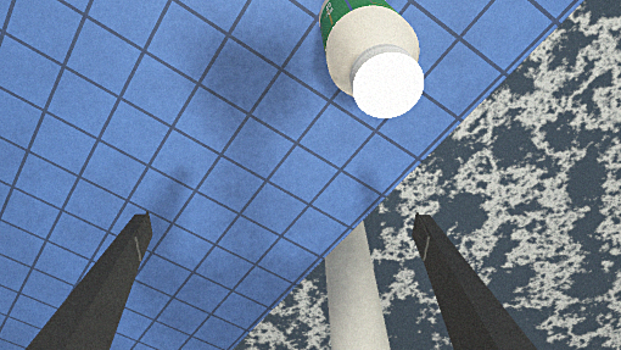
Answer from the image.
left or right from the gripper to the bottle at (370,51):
right
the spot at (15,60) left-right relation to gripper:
left
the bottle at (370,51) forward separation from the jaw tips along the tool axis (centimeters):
4
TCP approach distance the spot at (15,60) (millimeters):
171
